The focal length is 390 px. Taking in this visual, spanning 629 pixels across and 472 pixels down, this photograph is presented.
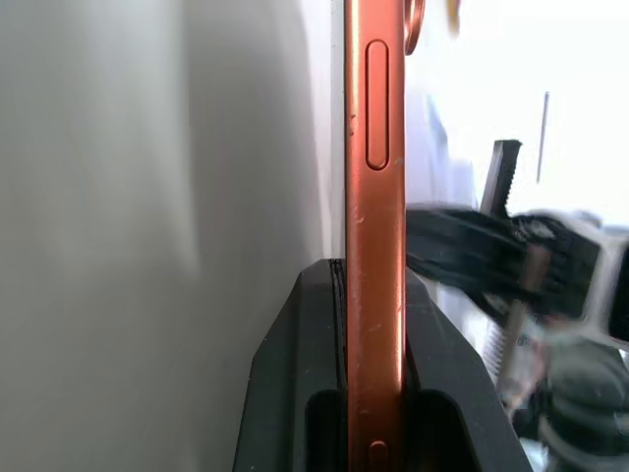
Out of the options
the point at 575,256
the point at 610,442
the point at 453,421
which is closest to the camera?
the point at 453,421

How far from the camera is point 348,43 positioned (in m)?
0.062

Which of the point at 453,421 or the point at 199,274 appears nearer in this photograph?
the point at 453,421

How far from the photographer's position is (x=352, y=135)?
61 millimetres

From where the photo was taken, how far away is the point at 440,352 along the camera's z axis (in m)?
0.065

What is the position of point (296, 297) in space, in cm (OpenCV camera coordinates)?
(-0.3, 1.1, 7.3)

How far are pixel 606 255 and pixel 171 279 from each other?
6.26 inches

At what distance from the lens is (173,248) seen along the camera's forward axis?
8.0cm

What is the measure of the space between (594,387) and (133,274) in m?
0.280

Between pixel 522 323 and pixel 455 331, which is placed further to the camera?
pixel 522 323

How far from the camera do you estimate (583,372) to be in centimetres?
23.6

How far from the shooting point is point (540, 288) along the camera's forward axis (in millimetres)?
155

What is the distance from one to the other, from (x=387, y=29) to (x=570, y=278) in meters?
0.136

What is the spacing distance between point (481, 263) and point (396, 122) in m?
0.117

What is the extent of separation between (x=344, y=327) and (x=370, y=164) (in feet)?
0.093

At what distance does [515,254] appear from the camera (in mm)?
158

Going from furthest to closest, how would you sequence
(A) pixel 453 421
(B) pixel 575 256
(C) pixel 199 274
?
(B) pixel 575 256 → (C) pixel 199 274 → (A) pixel 453 421

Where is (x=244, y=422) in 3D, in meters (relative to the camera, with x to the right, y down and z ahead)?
(-0.010, 0.026, 0.055)

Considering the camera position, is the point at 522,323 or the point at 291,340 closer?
the point at 291,340

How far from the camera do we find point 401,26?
0.062 meters

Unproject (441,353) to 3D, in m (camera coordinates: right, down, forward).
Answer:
(0.021, 0.019, 0.065)

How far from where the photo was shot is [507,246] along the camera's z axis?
0.520 ft
